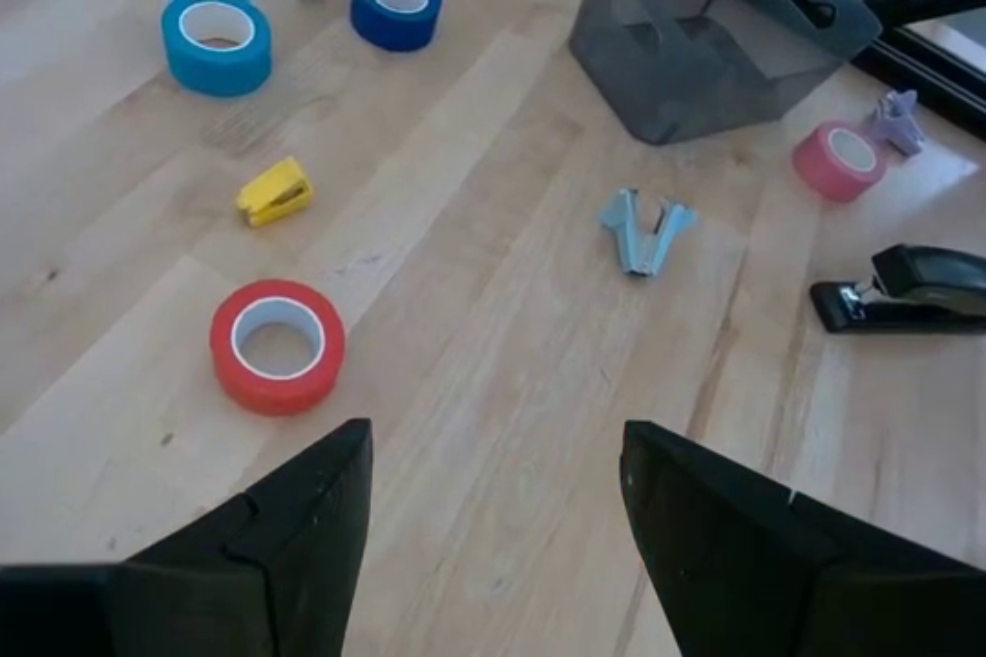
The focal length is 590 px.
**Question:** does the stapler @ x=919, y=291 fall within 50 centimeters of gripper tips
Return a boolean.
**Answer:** true

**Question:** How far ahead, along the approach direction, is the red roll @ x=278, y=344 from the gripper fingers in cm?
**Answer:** 17.8

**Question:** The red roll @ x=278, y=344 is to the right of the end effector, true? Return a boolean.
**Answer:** false

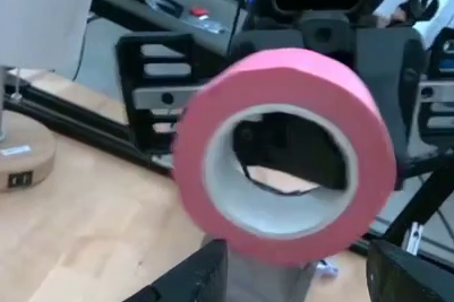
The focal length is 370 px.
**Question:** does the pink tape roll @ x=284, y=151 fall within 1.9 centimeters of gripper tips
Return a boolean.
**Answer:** false

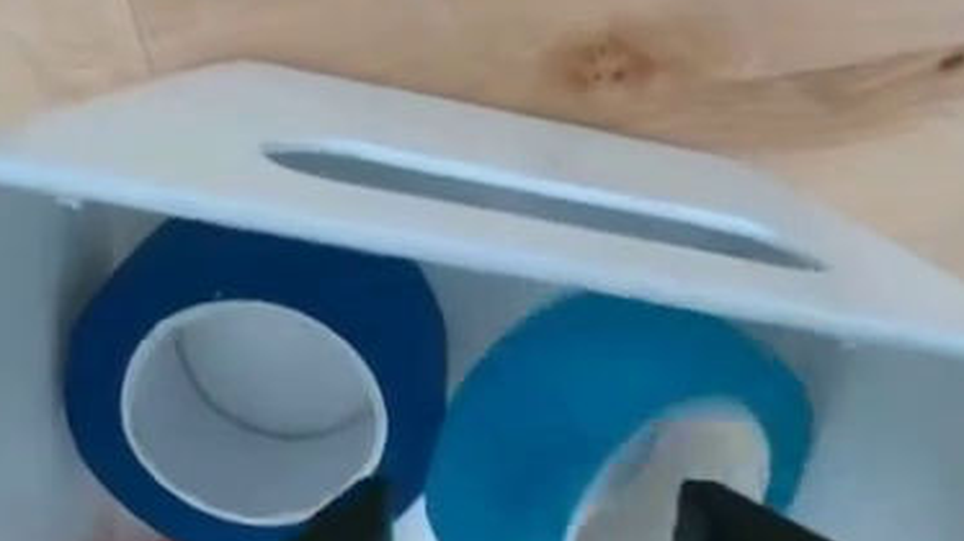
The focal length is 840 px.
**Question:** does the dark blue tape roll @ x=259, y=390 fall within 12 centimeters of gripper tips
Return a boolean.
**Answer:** true

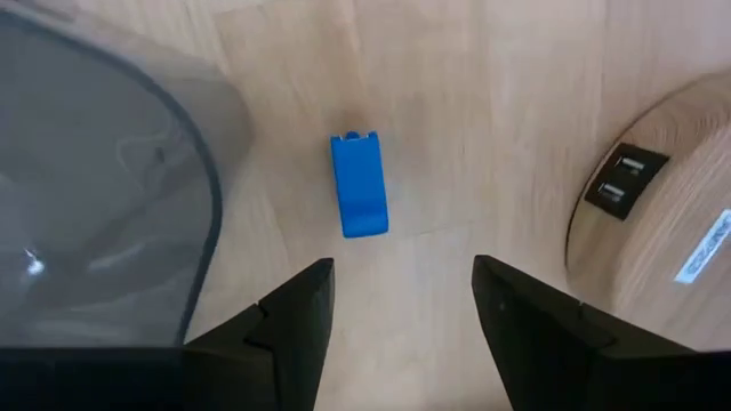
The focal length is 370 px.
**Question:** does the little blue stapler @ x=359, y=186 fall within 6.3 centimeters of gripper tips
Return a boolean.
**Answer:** true

